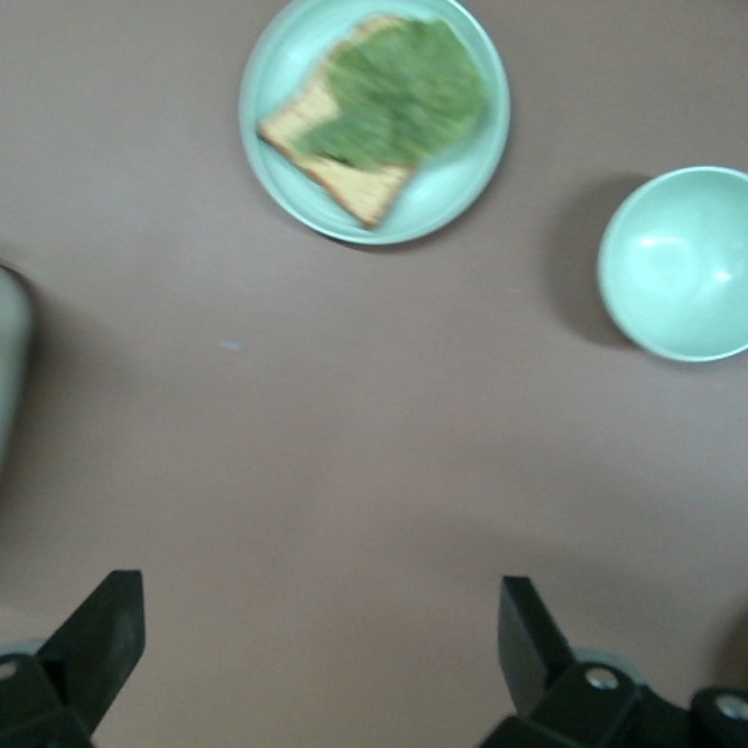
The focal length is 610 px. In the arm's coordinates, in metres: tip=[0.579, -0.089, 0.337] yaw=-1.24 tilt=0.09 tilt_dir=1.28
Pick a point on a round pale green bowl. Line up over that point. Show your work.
Round pale green bowl: pixel (700, 262)
Where the gripper would land: (377, 441)
Gap right in the picture ≈ 0.249 m
Gap up in the picture ≈ 0.138 m
Picture right, in the arm's axes = (cos(yaw), sin(yaw)) = (cos(-1.24), sin(-1.24)) = (0.325, -0.946)
Picture up, in the arm's axes = (-sin(yaw), cos(yaw)) = (0.946, 0.325)
Move = gap right × picture right + gap up × picture up = 0.249 × (0.325, -0.946) + 0.138 × (0.946, 0.325) = (0.211, -0.191) m
Goal = tip + move = (0.579, -0.089) + (0.211, -0.191) = (0.790, -0.280) m
Distance to move = √(0.211² + (-0.191)²) = 0.285 m
Lined up to begin with (within 0.02 m)? 0.285 ≥ 0.02, so no
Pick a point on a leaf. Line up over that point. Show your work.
Leaf: pixel (374, 117)
Where the gripper would land: (377, 441)
Gap right in the picture ≈ 0.004 m
Gap up in the picture ≈ 0.244 m
Picture right, in the arm's axes = (cos(yaw), sin(yaw)) = (cos(-1.24), sin(-1.24)) = (0.325, -0.946)
Picture up, in the arm's axes = (-sin(yaw), cos(yaw)) = (0.946, 0.325)
Move = gap right × picture right + gap up × picture up = 0.004 × (0.325, -0.946) + 0.244 × (0.946, 0.325) = (0.232, 0.076) m
Goal = tip + move = (0.579, -0.089) + (0.232, 0.076) = (0.811, -0.013) m
Distance to move = √(0.232² + 0.076²) = 0.244 m
Lined up to begin with (within 0.02 m)? 0.244 ≥ 0.02, so no
